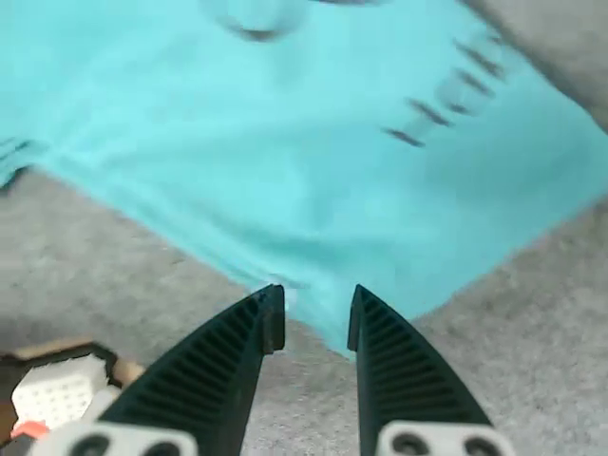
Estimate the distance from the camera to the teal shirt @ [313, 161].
Approx. 182 millimeters
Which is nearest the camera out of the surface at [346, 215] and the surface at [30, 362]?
The surface at [346, 215]
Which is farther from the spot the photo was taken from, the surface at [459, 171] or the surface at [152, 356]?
The surface at [152, 356]
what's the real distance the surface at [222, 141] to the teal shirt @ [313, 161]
Approx. 39 millimeters
